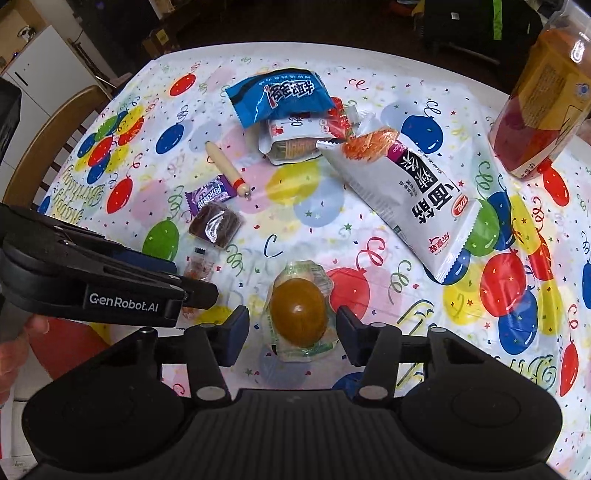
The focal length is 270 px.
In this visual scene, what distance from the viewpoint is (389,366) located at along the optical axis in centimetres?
6.8

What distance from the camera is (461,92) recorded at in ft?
0.732

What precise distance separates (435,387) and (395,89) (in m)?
0.297

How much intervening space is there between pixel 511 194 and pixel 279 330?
0.748ft

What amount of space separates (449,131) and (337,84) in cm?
13.3

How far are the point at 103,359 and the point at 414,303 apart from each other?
18.8cm

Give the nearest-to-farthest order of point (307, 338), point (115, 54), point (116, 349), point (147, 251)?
1. point (116, 349)
2. point (307, 338)
3. point (147, 251)
4. point (115, 54)

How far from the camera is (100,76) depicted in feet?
4.572

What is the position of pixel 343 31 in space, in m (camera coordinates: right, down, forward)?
(0.345, -1.452, 1.426)

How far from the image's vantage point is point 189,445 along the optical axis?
0.127 feet

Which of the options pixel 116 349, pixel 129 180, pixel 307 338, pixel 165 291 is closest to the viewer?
pixel 116 349

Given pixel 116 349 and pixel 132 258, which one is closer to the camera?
pixel 116 349

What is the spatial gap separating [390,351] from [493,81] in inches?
72.26

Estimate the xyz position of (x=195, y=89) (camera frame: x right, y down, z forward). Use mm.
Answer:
(-131, -212, 314)

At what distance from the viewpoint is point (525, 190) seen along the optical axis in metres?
0.191

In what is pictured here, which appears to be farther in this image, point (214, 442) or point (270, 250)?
point (270, 250)

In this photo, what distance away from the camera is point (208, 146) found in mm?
258

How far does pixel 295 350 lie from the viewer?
0.485 feet

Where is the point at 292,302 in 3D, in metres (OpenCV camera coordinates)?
(0.000, 0.029, 0.143)

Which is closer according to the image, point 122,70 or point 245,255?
point 245,255

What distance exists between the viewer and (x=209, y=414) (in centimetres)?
4.8

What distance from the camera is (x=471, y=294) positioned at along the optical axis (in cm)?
17.6

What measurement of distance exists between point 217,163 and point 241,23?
2.318m
